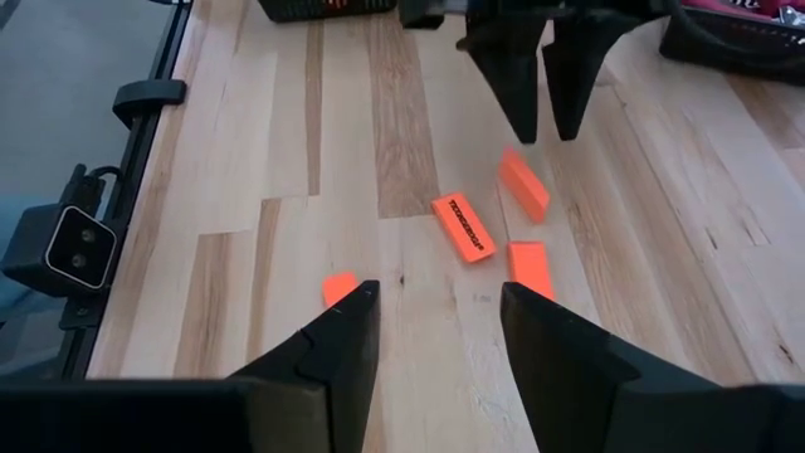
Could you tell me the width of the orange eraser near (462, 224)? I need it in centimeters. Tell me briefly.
Close to 2.3 cm.
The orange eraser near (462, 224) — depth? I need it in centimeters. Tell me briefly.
Estimated at 27.8 cm.
